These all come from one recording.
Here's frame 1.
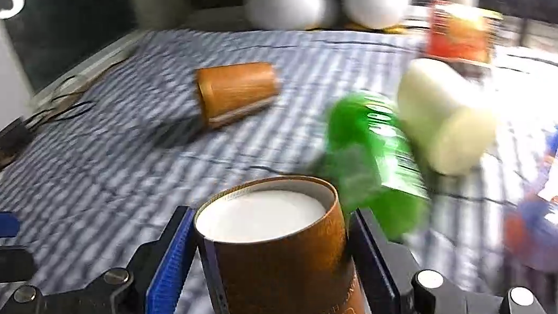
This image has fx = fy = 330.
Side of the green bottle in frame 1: right.
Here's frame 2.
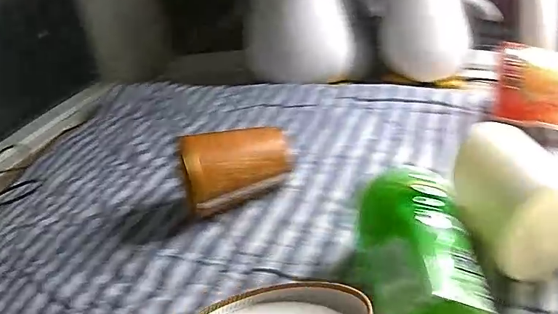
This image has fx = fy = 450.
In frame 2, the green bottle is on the right.
